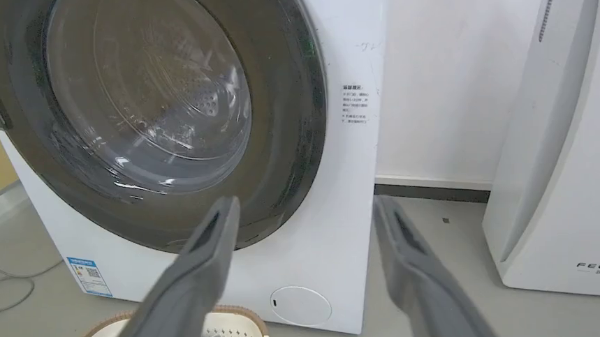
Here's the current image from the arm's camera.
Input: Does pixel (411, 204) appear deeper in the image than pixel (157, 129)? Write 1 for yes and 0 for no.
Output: 1
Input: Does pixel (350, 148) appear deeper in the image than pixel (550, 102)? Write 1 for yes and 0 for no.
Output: 0
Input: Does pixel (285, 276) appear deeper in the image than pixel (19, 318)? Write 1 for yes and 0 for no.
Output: 0
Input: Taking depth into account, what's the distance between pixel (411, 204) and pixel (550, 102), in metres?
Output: 0.506 meters
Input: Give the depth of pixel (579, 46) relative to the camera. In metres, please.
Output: 0.487 meters
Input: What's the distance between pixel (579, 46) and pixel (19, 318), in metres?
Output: 1.152 meters
